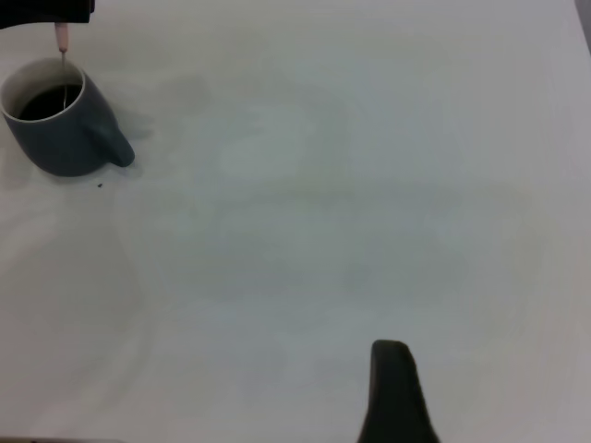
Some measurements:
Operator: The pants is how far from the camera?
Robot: No pants visible.
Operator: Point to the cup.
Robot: (60, 138)
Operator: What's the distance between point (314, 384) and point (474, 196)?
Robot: 21.8 cm.
